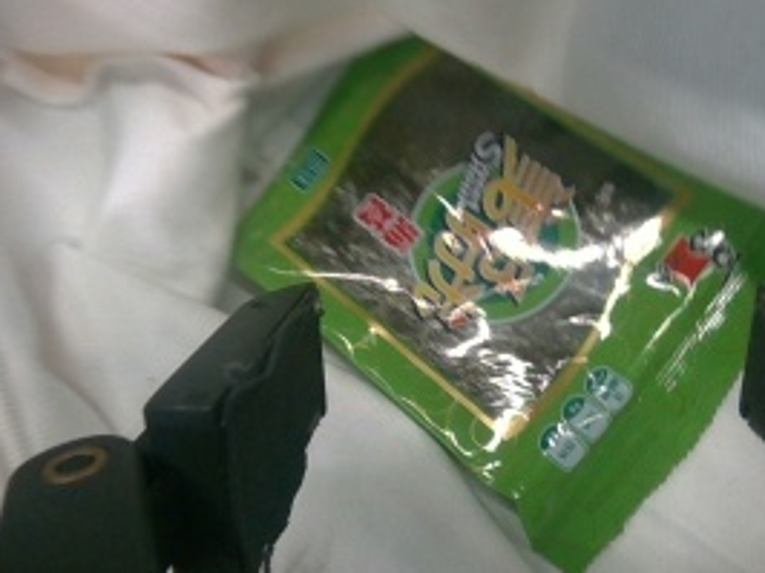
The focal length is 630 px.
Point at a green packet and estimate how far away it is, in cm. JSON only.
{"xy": [536, 269], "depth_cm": 18.0}
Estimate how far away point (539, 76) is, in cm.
17.5
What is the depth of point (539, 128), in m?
0.190
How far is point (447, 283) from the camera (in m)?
0.184
